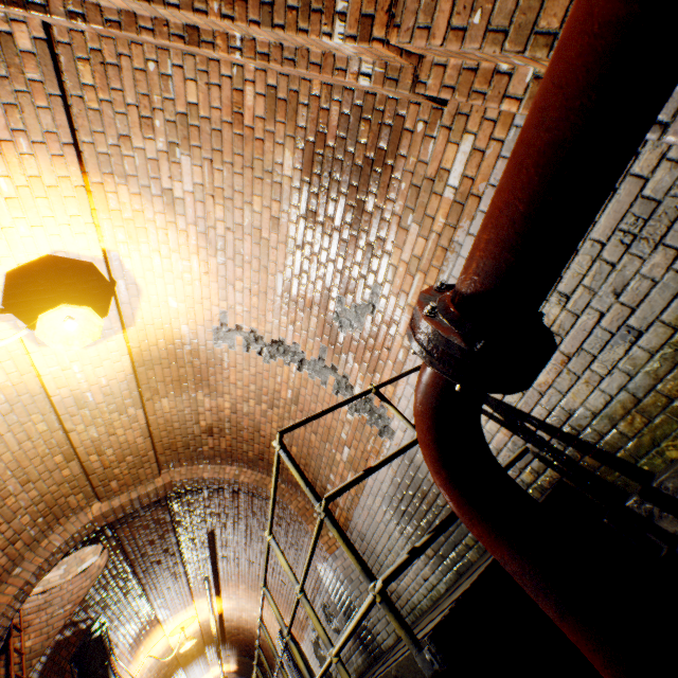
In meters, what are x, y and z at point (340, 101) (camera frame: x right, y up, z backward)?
(0.01, 1.80, -2.56)

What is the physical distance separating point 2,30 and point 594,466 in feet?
15.1

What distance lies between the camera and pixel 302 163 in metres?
2.92

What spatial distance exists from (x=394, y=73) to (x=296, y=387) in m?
3.39

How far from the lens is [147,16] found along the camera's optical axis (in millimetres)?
2186

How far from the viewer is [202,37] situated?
7.40 feet

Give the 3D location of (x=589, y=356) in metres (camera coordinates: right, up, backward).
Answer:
(1.42, -0.10, -1.92)

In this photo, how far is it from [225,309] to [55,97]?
2.20m

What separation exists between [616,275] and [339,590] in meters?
6.23

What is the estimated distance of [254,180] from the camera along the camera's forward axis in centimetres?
312

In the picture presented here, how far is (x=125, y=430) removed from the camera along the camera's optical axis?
4.55 m

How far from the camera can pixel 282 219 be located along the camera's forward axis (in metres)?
3.26

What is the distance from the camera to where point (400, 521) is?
3.79m

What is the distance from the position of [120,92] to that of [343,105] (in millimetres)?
1773

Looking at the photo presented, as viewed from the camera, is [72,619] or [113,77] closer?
[113,77]

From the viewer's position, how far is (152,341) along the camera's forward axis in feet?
13.5

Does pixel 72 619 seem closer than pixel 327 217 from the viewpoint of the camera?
No

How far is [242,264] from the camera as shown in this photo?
143 inches

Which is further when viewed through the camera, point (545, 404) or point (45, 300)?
point (45, 300)

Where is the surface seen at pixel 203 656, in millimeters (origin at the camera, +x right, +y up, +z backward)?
(-5027, -11809, -12617)

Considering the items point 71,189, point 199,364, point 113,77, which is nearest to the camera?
point 113,77

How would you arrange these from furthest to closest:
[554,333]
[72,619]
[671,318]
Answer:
[72,619] > [554,333] > [671,318]

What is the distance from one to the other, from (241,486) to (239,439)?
1048 millimetres
